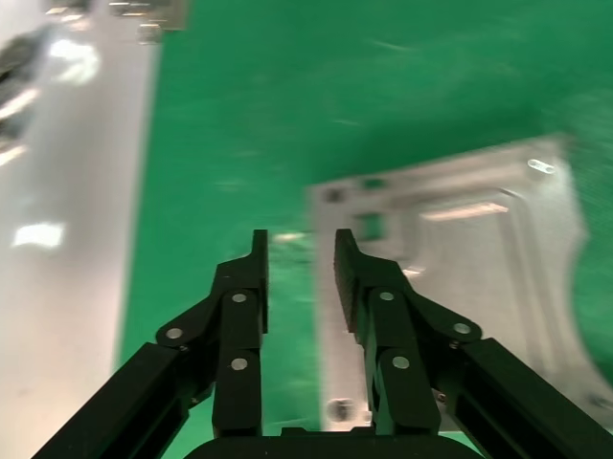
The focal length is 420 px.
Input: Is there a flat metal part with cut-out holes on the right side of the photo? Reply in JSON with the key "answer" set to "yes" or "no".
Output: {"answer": "yes"}
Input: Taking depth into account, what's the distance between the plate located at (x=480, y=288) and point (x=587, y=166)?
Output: 71 millimetres
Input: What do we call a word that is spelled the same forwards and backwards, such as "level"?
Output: It is called a palindrome.
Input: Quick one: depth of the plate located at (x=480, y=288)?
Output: 190 millimetres
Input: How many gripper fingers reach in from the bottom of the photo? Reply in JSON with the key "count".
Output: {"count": 2}
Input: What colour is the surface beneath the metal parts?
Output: Bright green
